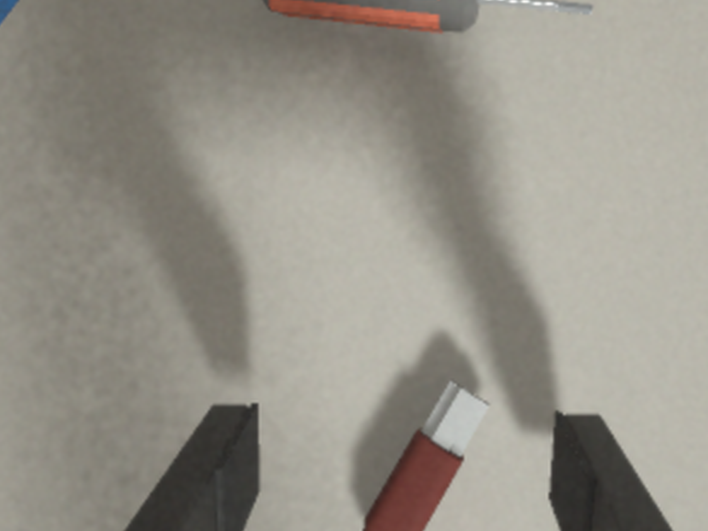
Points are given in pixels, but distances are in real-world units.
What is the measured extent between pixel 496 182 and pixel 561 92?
0.034 m

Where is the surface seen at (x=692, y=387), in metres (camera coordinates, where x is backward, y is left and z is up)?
(-0.154, -0.090, -0.032)

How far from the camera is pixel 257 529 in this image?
0.173 m

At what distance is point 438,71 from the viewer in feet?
0.602

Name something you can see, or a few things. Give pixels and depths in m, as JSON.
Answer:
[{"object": "plug", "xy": [421, 476], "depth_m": 0.153}]

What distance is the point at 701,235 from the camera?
6.27 inches

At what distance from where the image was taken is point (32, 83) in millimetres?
214

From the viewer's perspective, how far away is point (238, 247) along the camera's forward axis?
0.188 metres

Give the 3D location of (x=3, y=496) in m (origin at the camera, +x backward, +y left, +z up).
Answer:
(-0.191, 0.100, -0.066)

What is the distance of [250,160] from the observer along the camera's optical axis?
19.2 cm

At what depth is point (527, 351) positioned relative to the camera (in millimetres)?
165

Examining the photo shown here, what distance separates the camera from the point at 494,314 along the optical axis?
168mm
